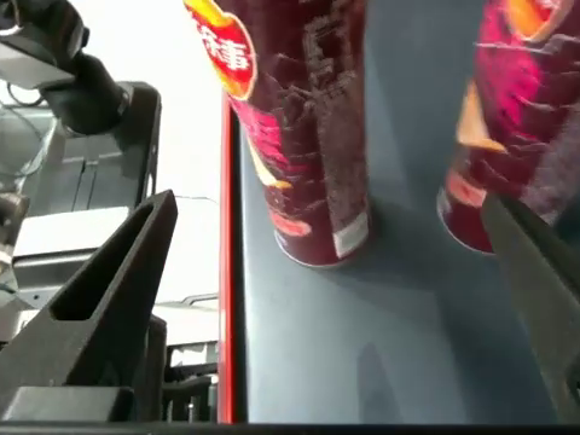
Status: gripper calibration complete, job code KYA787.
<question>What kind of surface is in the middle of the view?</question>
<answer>A smooth dark grey surface</answer>
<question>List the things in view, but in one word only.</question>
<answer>Cans</answer>
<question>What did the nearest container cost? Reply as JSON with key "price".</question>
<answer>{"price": "can't tell from the photo"}</answer>
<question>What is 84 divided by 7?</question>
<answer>84 divided by 7 is 12.</answer>
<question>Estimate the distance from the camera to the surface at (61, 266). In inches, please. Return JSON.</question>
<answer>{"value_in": 17.7}</answer>
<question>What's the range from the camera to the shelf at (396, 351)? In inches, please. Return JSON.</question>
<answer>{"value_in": 9.2}</answer>
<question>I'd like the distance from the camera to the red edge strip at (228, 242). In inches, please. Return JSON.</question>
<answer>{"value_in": 11.2}</answer>
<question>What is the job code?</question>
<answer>The job code is KYA787.</answer>
